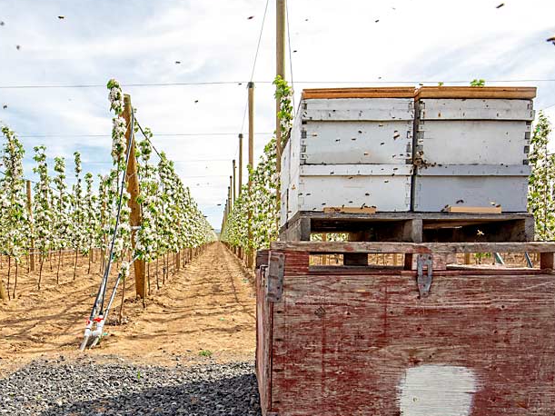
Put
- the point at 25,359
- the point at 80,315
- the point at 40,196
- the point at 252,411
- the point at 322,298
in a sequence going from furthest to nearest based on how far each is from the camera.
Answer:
the point at 40,196
the point at 80,315
the point at 25,359
the point at 252,411
the point at 322,298

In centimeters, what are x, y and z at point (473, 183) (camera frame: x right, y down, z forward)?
(143, -18, 357)

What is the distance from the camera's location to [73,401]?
14.3 feet

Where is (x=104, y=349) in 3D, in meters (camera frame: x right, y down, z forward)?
(-2.75, 2.26, 6.82)

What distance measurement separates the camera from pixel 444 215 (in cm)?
346

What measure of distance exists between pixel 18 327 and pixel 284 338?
7813 millimetres

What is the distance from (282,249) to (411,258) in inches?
35.4

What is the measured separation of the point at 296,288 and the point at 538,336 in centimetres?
163

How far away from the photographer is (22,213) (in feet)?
38.7

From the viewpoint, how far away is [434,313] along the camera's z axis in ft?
10.4

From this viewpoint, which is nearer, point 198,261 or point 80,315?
point 80,315

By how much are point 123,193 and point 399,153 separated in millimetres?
6063

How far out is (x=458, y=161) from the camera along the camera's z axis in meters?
3.56

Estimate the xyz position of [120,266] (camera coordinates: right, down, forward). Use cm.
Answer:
(-308, 115, 840)

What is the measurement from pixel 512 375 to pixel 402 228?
47.1 inches

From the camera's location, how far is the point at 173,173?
1509 cm

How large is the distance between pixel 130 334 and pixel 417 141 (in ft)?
21.6

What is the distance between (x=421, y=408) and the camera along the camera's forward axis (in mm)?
3213

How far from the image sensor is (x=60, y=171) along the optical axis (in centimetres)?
1525

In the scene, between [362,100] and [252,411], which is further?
[252,411]

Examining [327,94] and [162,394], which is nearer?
[327,94]

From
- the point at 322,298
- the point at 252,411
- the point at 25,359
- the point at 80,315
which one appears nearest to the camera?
the point at 322,298

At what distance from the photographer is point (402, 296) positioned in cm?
313
